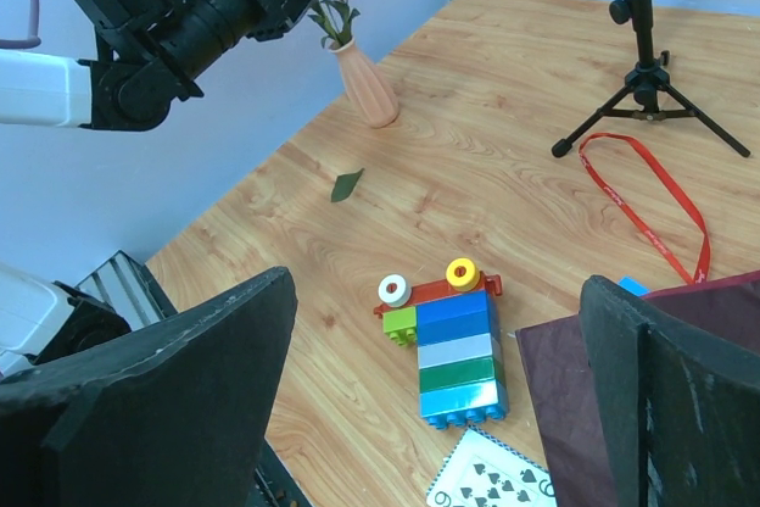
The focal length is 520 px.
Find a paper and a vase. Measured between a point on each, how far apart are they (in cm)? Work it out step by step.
Paper: at (492, 482), depth ≈ 38.5 cm
Vase: at (369, 92), depth ≈ 69.8 cm
Gap across the image ≈ 39.0 cm
Depth gap = 69.8 − 38.5 = 31.3 cm
Straight-line distance = √(gap across the image² + depth gap²) = √(39.0² + 31.3²) = 50.0 cm
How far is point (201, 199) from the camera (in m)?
0.821
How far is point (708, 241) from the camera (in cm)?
44.5
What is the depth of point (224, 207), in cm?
75.2
